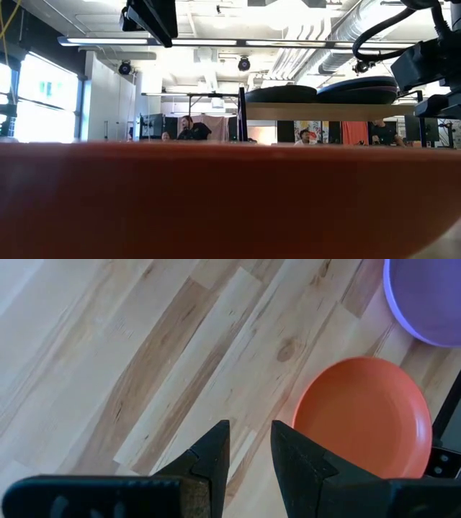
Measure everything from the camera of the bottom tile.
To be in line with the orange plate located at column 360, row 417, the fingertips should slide 166 mm right.
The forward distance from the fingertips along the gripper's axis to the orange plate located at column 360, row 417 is 191 mm.
